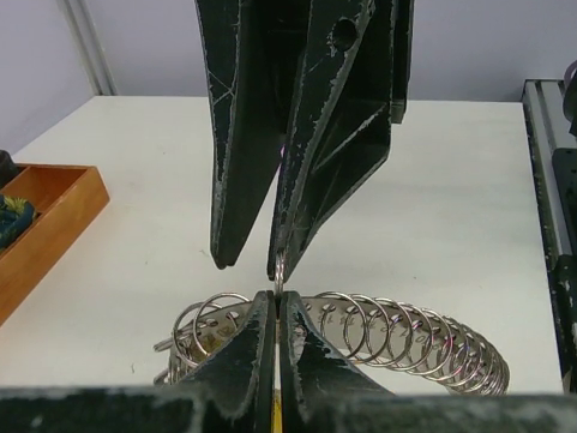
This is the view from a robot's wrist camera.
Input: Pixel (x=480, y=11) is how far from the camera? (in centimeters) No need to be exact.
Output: 65 centimeters
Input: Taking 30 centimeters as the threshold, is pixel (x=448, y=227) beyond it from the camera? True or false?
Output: true
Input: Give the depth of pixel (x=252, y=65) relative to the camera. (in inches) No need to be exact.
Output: 6 inches
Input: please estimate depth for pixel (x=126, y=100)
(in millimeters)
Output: 810 millimeters
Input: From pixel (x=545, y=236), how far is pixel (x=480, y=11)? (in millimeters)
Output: 372 millimeters
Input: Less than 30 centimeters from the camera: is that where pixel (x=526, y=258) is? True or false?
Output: false
